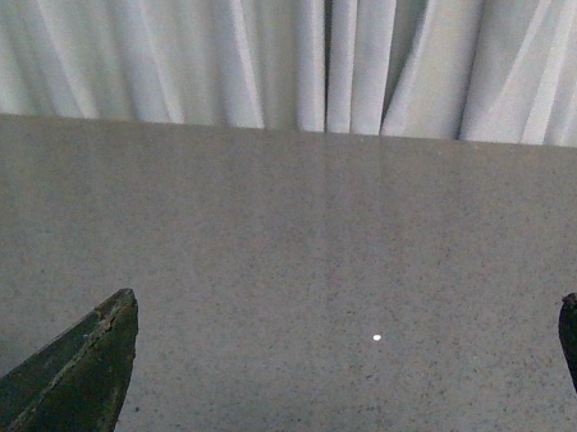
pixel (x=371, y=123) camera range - 0.640 m
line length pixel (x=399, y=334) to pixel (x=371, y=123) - 0.335 m
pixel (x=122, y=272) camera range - 0.450 m
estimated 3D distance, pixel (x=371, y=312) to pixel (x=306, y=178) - 0.214 m
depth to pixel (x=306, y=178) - 0.570 m
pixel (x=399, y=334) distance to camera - 0.377 m
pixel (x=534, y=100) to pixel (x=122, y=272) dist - 0.476 m
